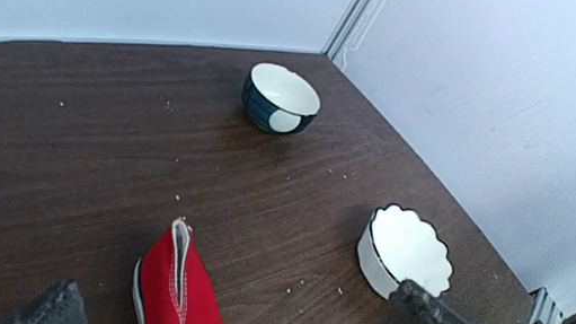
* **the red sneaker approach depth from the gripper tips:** 11 cm.
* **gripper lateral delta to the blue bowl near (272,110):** Right 5 cm.
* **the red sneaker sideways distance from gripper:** Left 4 cm.
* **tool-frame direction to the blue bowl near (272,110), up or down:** Down.
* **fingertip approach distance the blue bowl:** 39 cm.
